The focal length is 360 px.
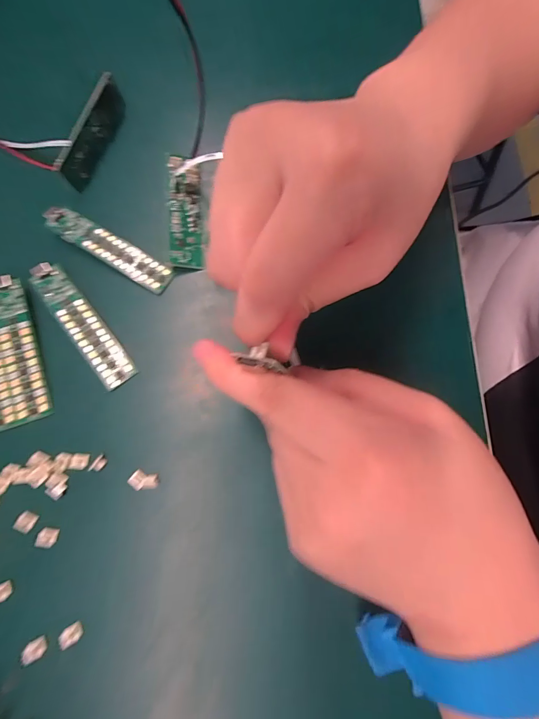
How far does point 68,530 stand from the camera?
0.184m

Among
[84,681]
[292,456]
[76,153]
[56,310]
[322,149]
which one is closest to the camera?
[322,149]

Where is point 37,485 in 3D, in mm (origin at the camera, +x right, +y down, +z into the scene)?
(-122, 66, 187)

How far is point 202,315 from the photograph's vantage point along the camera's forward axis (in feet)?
0.706

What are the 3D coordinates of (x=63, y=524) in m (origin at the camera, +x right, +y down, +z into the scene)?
(-0.107, 0.086, 0.185)

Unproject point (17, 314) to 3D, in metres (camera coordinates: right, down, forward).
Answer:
(-0.146, -0.026, 0.207)

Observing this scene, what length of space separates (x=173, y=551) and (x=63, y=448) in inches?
3.23

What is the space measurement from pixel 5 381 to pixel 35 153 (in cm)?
16.0

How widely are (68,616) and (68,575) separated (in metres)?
0.018

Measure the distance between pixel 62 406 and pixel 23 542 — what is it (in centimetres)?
7.0

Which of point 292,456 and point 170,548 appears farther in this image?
point 170,548

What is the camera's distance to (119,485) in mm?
188

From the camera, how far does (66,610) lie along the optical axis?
0.176 m

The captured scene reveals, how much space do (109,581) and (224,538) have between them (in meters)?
0.061

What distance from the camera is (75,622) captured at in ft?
0.568

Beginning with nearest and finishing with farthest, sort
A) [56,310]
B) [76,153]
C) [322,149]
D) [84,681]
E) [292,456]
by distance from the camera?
[322,149], [292,456], [84,681], [56,310], [76,153]

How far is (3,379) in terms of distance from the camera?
200 millimetres

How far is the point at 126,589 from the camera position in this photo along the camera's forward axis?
0.580ft

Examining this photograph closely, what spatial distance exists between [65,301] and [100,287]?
23 mm

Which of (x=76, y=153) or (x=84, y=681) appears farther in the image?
(x=76, y=153)

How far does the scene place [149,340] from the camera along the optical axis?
21.0cm

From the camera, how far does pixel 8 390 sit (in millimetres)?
199

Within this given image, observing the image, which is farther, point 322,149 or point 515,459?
point 515,459
